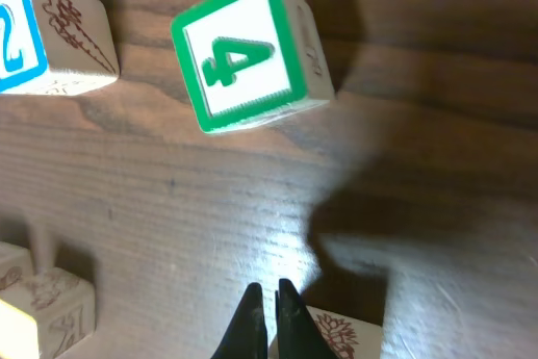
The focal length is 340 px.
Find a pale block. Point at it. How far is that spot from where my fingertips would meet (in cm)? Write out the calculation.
Where the fingertips would meet: at (259, 309), depth ≈ 9.5 cm
Pale block: at (42, 312), depth ≈ 14.1 cm
Ahead = object depth - fingertip depth = 14.1 - 9.5 = 4.6 cm
Right of the fingertips ≈ -9.1 cm
Down from the fingertips ≈ 1.9 cm
Distance = √(ahead² + right² + down²) = √(4.6² + (-9.1)² + 1.9²) = 10.4 cm
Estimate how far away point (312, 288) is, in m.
0.118
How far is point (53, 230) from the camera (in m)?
0.167
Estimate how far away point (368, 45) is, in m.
0.095
